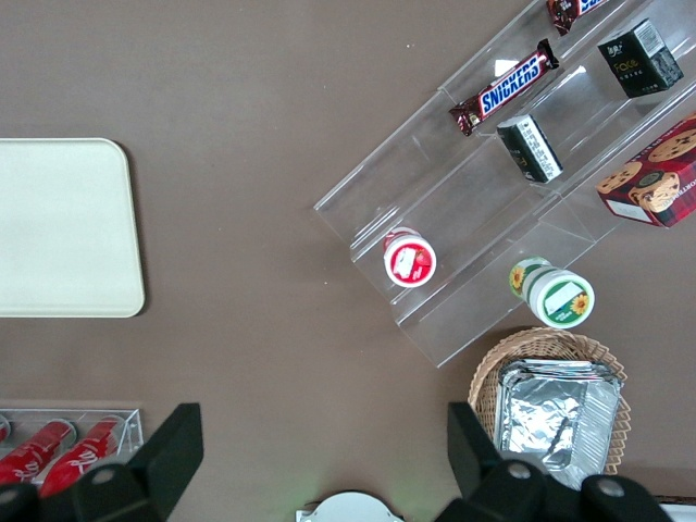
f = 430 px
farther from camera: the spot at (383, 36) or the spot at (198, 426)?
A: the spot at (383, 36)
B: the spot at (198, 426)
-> A
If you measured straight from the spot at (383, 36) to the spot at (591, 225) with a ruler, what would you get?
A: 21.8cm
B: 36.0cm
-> B
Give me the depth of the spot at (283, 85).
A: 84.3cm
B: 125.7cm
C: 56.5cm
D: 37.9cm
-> C
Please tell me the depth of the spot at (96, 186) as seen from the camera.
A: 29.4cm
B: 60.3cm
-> B
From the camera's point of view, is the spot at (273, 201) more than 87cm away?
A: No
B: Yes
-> A
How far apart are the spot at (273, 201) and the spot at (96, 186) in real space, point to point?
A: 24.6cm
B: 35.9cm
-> A
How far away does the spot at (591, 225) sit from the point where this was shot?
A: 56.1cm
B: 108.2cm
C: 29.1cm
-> A
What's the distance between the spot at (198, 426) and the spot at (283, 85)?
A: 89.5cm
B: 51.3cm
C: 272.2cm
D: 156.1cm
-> B
